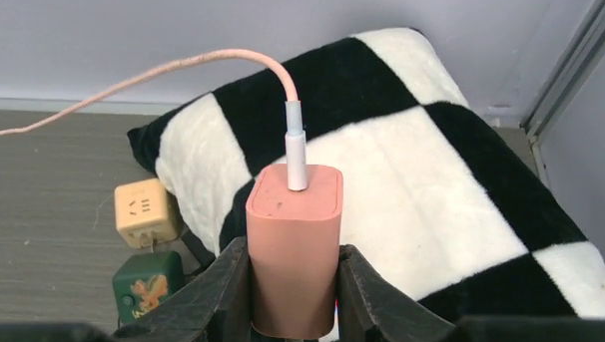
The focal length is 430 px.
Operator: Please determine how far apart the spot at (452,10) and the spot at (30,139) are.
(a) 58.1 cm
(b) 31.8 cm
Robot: a
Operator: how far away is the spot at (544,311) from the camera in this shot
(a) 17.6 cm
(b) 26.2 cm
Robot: b
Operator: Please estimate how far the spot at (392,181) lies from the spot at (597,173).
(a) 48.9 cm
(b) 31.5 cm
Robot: b
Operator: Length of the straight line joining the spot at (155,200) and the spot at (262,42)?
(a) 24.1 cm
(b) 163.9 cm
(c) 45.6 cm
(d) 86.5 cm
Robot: a
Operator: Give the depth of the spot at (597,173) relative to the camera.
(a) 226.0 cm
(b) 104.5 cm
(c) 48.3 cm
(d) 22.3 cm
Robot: c
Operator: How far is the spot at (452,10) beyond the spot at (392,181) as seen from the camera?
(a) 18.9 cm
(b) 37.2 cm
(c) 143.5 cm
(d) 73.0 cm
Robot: a
